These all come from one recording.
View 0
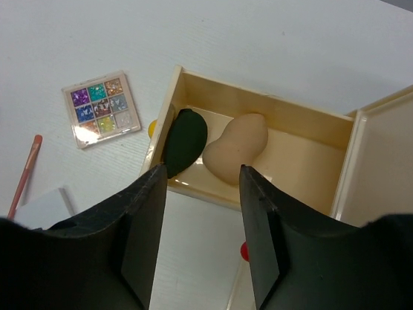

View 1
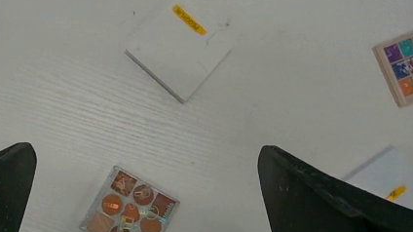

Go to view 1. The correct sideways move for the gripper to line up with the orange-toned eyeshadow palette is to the left.
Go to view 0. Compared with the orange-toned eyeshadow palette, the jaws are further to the right in the image.
